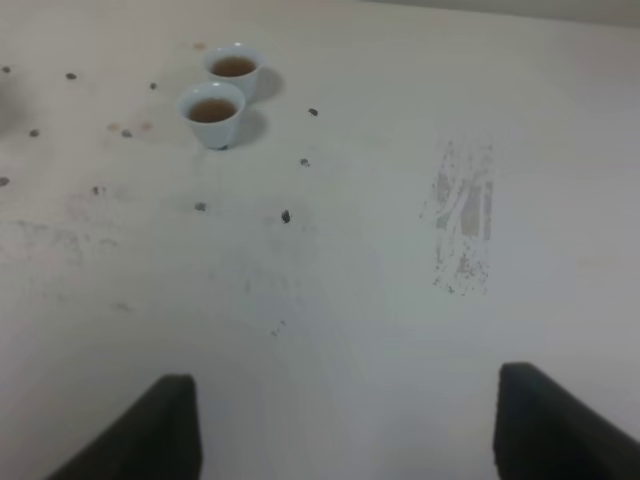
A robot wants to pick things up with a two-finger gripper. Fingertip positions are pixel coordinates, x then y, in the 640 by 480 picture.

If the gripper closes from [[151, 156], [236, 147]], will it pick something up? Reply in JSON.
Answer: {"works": false, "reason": "slips"}

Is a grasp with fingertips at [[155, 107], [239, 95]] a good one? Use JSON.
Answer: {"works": false, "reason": "slips"}

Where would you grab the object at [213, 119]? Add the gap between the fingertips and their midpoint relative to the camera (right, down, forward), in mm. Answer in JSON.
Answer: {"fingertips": [[170, 132], [258, 118]], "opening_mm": 87, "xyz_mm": [-105, -97, 500]}

